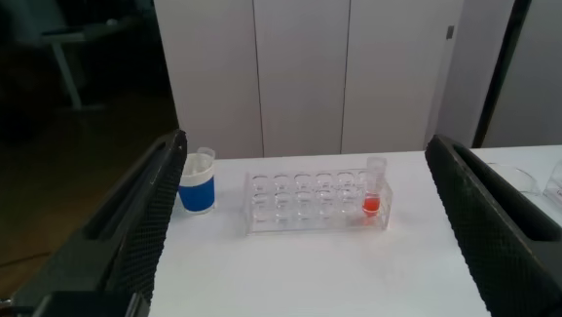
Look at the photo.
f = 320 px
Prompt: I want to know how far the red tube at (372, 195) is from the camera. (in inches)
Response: 20.0

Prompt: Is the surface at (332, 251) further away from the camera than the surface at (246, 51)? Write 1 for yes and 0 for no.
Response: 0

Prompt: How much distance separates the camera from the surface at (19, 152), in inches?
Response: 95.8

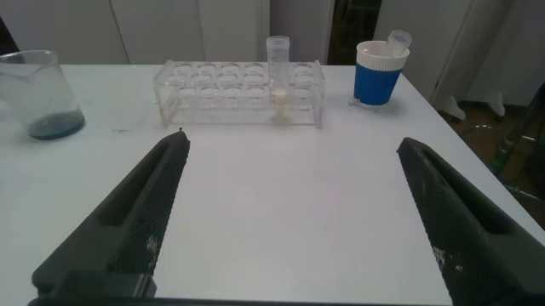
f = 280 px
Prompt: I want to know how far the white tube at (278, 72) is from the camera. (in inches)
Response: 14.8

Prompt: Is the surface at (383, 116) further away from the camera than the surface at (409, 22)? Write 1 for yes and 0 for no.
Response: 0

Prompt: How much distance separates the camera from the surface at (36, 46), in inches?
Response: 46.2

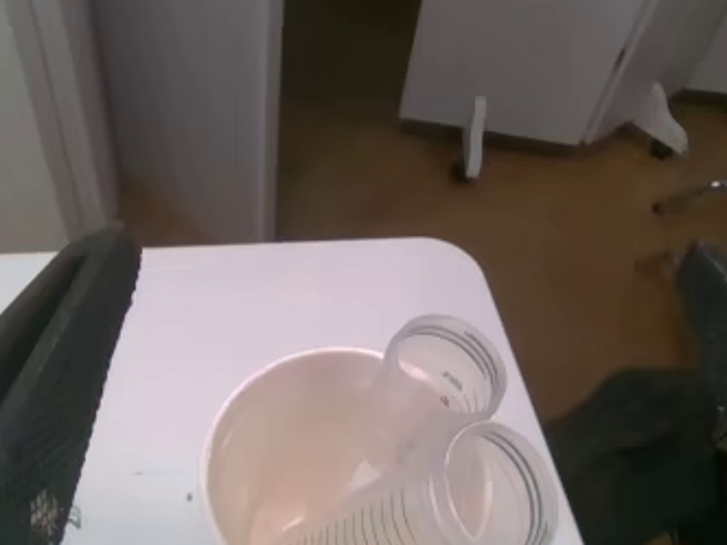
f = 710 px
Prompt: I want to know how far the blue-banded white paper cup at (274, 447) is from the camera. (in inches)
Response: 7.8

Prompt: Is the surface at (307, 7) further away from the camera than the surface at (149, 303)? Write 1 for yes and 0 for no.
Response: 1

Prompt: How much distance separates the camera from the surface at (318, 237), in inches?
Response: 51.9

